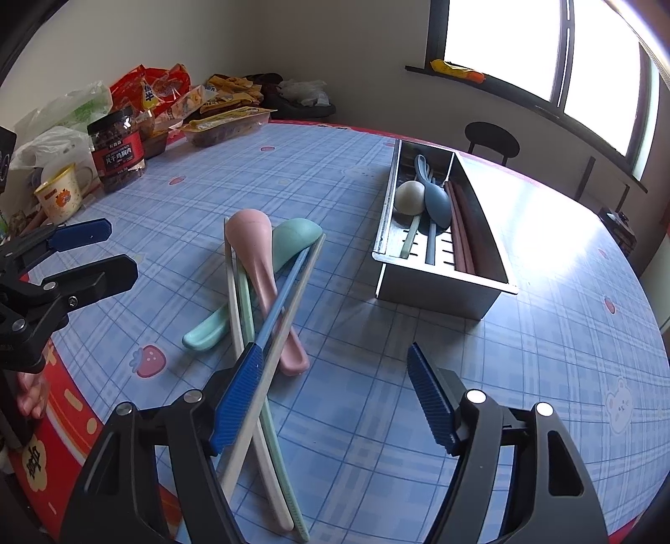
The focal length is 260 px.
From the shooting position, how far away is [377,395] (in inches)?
5.07

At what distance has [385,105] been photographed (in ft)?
3.307

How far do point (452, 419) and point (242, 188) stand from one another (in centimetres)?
30.5

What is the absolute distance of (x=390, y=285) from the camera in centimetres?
16.2

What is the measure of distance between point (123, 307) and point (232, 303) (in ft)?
0.353

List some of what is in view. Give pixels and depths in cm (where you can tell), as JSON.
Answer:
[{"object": "teal spoon", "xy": [289, 245], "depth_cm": 19.0}, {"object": "blue spoon", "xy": [438, 201], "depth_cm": 23.8}, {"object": "red-labelled jar", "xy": [119, 146]}, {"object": "food tray", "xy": [226, 125], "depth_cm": 40.5}, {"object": "yellow mug", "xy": [58, 196]}, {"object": "pink spoon", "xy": [256, 268], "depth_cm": 16.8}]

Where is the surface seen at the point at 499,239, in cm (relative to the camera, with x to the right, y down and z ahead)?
(12.7, -2.9, 16.6)

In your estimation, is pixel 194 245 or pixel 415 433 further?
pixel 194 245

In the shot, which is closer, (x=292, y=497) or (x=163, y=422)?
(x=163, y=422)

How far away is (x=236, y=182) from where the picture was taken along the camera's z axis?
0.980 feet

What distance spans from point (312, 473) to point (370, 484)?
0.095ft

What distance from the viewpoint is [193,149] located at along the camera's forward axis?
41.8 cm

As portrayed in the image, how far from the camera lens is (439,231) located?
0.238 metres

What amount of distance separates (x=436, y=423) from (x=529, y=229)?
0.312m

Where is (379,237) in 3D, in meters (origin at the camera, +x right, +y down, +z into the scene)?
(0.028, -0.026, 0.157)

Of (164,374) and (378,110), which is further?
(378,110)

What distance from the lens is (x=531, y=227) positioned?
26.7 cm

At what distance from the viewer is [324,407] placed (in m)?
0.123
